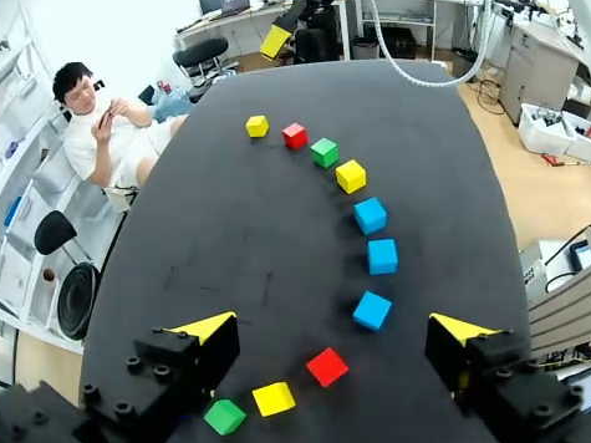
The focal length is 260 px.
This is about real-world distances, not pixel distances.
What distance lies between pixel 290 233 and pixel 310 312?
0.373 ft

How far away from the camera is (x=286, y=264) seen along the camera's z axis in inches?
13.08

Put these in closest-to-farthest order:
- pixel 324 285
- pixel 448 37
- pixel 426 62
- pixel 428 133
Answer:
pixel 324 285 → pixel 428 133 → pixel 426 62 → pixel 448 37

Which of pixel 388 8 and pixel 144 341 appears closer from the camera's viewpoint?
pixel 144 341

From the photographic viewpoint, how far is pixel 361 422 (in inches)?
8.20

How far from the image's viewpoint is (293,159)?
0.434 m

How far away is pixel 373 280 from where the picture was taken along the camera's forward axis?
0.963 feet

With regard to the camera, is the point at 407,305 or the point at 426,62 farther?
the point at 426,62

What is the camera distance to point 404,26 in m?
2.026

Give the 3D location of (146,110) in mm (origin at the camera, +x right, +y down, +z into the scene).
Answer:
(-840, -598, 1177)

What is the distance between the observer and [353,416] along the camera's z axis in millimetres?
215

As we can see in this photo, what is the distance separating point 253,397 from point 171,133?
1.208 meters

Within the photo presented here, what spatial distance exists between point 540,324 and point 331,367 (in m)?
0.628

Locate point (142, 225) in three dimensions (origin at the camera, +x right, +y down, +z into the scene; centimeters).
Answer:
(-29.5, 0.8, 44.1)

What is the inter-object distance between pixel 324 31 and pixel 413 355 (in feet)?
7.824

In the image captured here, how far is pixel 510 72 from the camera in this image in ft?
3.935

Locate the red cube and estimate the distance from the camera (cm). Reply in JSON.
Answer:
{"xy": [326, 366], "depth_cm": 22.7}

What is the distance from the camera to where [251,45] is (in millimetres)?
2649
